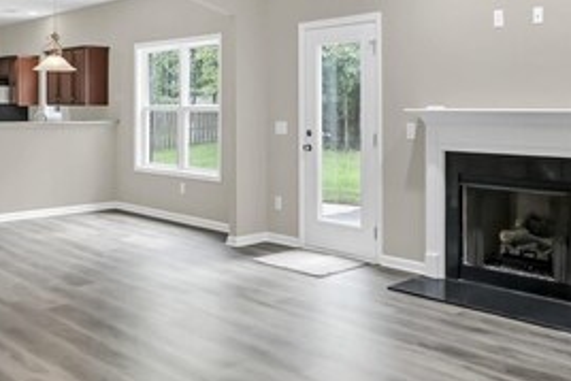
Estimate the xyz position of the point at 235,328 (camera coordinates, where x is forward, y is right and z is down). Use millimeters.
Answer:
(4288, -278, 814)

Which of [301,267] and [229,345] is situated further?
[301,267]

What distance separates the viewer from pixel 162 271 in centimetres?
582

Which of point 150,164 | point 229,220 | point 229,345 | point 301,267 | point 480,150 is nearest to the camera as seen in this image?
point 229,345

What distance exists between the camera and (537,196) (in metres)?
4.68

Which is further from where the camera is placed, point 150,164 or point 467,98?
point 150,164

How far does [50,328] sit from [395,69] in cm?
306

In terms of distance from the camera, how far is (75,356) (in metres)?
3.96

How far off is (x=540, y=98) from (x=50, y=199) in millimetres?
6259

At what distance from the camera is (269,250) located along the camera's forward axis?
6.48m

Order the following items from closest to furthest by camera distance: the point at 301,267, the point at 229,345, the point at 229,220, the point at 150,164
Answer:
the point at 229,345 < the point at 301,267 < the point at 229,220 < the point at 150,164

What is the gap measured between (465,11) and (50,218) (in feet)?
18.8

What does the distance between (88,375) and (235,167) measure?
3.20 m

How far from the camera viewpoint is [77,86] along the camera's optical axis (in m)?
9.34

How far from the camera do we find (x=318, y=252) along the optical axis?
20.6 ft

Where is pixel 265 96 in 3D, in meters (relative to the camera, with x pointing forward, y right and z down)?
(6.74, -0.18, -0.94)

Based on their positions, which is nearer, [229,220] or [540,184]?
[540,184]

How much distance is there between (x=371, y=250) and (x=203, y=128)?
2982mm

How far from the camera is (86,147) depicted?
8977 mm

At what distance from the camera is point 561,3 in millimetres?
4247

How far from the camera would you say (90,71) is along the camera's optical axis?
920 centimetres

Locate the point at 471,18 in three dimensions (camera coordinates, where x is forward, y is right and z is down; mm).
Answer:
(4804, 1381, -1275)

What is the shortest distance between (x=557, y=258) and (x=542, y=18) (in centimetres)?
166
